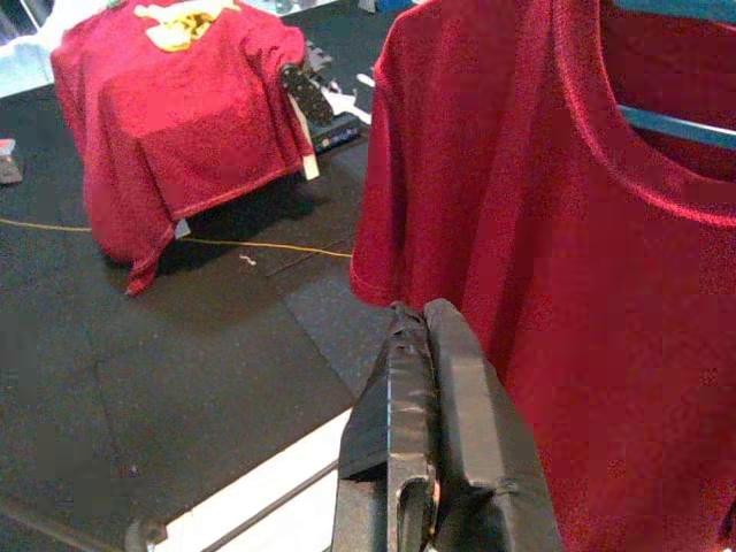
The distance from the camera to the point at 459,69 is 29.0 cm.
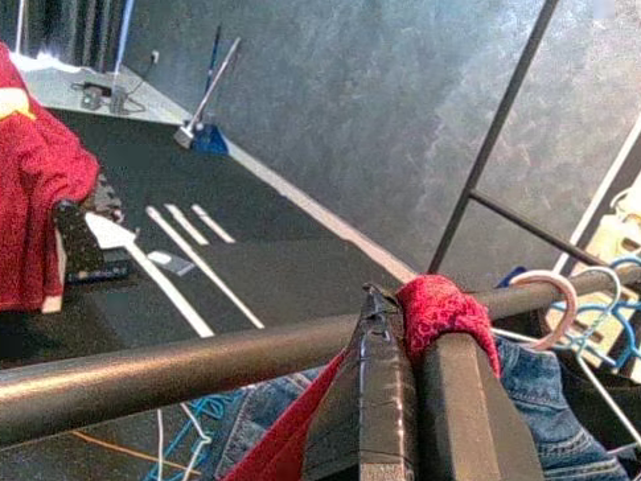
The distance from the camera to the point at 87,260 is 113.5 cm.
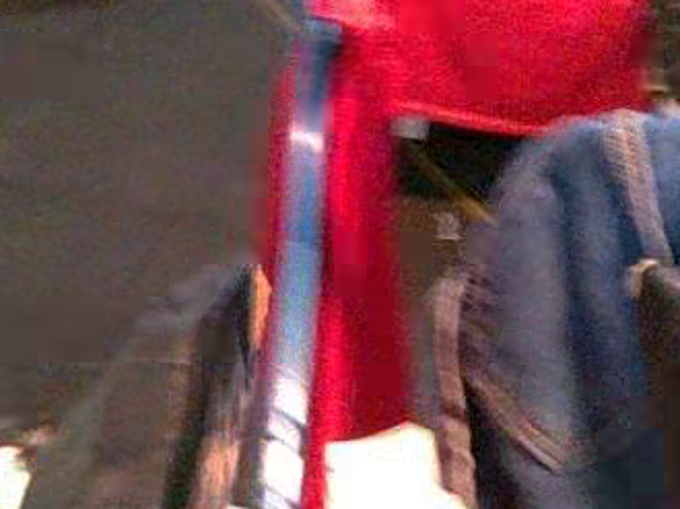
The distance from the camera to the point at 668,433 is 9.9 cm.
